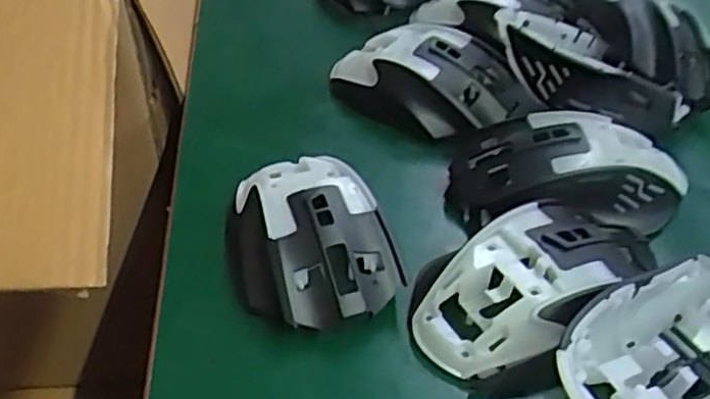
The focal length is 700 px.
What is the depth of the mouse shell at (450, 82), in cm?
42.0
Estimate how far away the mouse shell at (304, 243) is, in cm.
33.0
